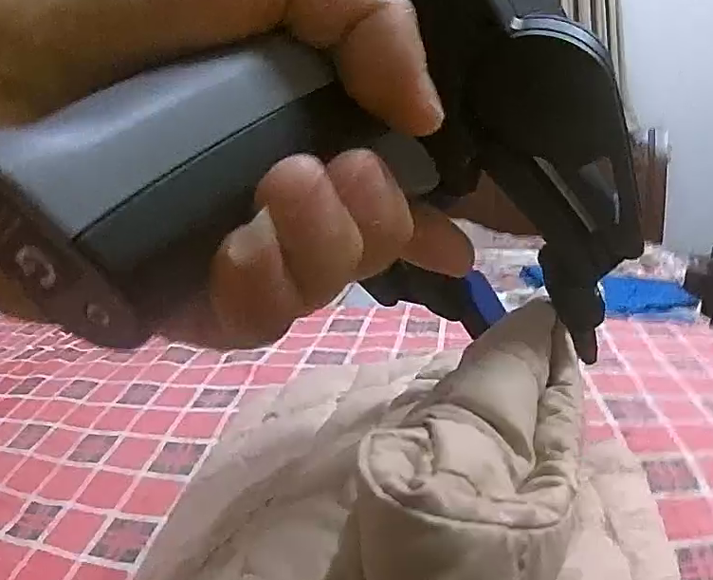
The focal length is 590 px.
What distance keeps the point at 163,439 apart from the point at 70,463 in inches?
3.44

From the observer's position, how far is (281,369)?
0.562 metres

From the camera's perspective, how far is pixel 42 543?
341 mm

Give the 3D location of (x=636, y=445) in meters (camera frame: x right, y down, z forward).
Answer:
(0.202, 0.108, 0.374)

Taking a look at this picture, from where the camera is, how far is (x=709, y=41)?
2395 mm

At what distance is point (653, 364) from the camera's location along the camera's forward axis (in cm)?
51.1

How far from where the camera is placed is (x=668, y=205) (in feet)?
9.011

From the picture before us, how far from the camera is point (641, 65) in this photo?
2.583 m

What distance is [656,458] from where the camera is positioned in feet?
1.158

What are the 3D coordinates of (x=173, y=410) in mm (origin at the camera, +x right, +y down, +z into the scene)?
(-170, 102, 507)

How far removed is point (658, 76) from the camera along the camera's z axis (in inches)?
101.19

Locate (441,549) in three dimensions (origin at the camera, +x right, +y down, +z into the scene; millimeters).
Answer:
(12, 37, 77)

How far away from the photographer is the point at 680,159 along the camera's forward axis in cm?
266.3
